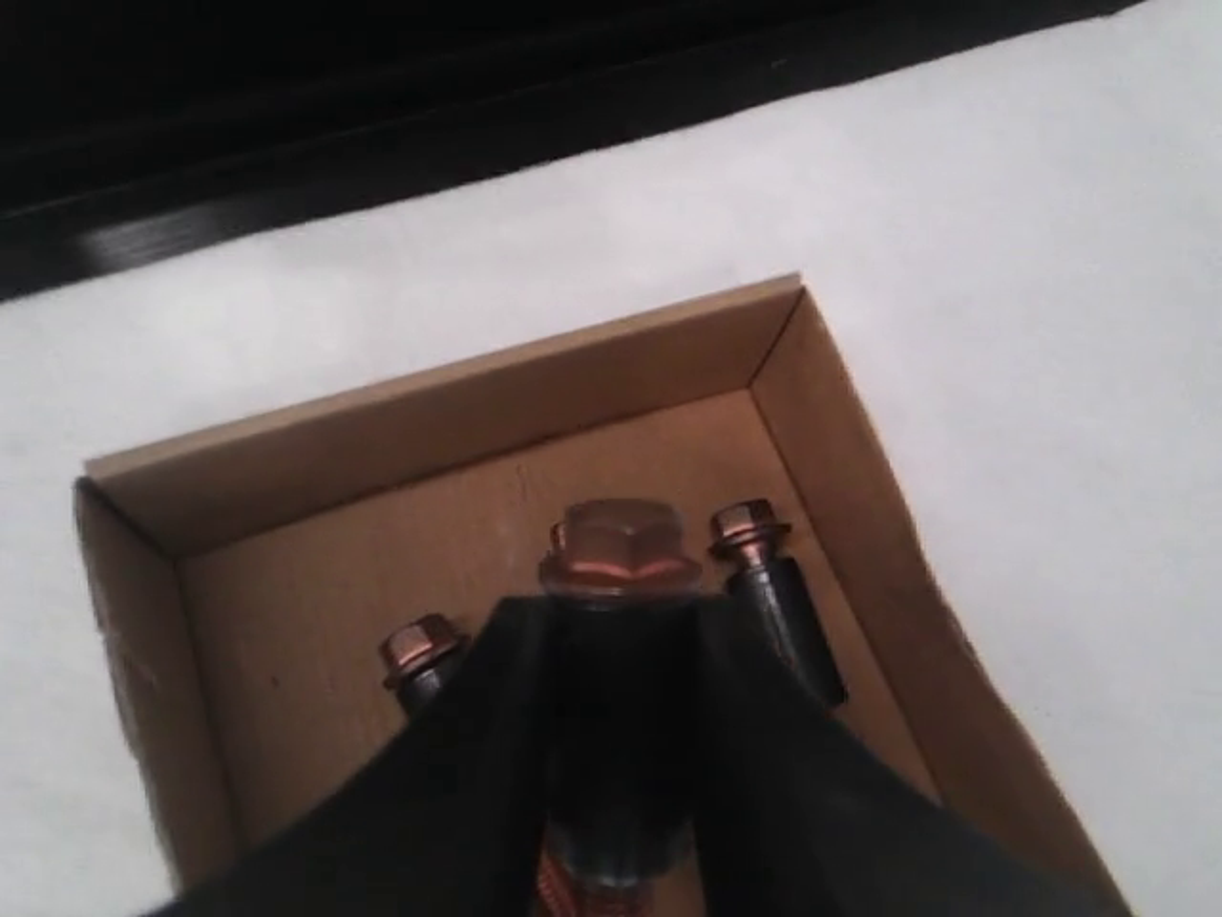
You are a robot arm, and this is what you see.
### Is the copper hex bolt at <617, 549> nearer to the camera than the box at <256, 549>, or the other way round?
Looking at the box at <256, 549> and the copper hex bolt at <617, 549>, what sits nearer the lens is the copper hex bolt.

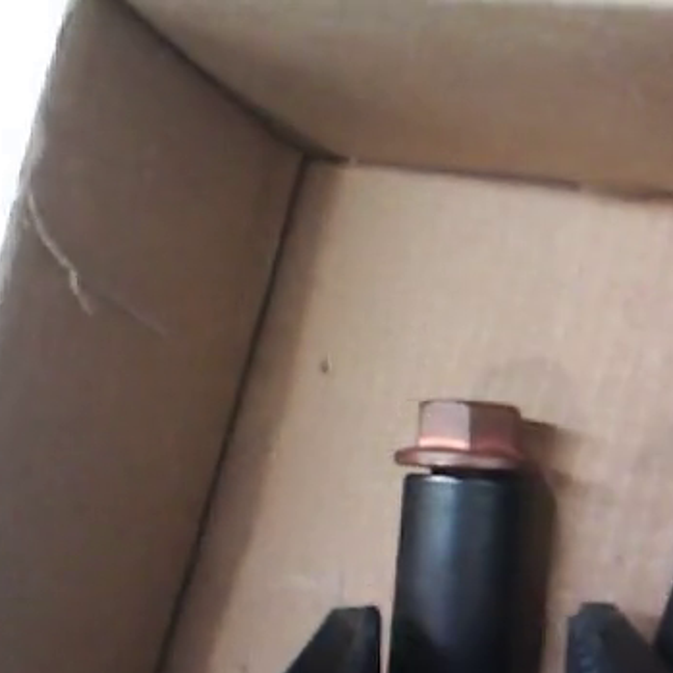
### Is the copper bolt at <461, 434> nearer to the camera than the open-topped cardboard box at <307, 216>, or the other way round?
Looking at the open-topped cardboard box at <307, 216> and the copper bolt at <461, 434>, what sits nearer the lens is the copper bolt.

